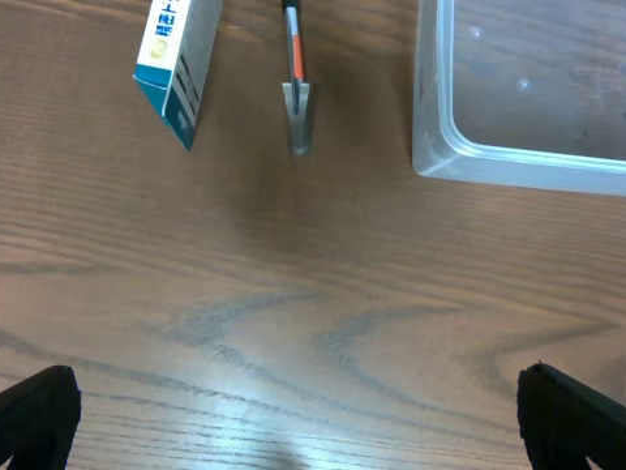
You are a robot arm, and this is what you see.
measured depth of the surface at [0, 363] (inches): 11
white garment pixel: not in frame
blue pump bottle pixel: blue pump bottle not found
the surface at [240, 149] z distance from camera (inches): 12
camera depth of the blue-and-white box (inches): 9
